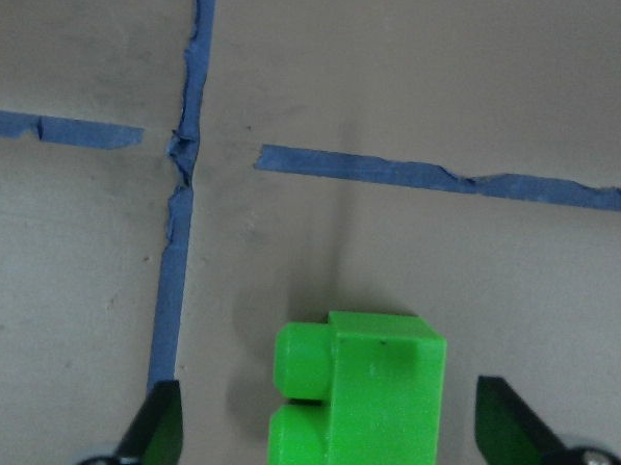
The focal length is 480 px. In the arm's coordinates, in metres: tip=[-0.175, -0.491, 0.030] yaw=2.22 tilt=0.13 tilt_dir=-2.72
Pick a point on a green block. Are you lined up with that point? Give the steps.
Green block: pixel (371, 392)
Spot straight below the gripper: (325, 387)
Offset right in the picture: about 0.015 m
Offset up in the picture: about -0.003 m
Picture right, in the arm's axes = (cos(yaw), sin(yaw)) = (cos(2.22), sin(2.22)) = (-0.605, 0.797)
Picture up, in the arm's axes = (-sin(yaw), cos(yaw)) = (-0.797, -0.605)
Move = offset right * picture right + offset up * picture up = 0.015 * (-0.605, 0.797) + (-0.003) * (-0.797, -0.605) = (-0.007, 0.014) m
New position = tip + move = (-0.175, -0.491) + (-0.007, 0.014) = (-0.182, -0.477) m
Distance to move = sqrt((-0.007)^2 + 0.014^2) = 0.016 m
Lined up (within 0.02 m)? 0.016 < 0.02, so yes
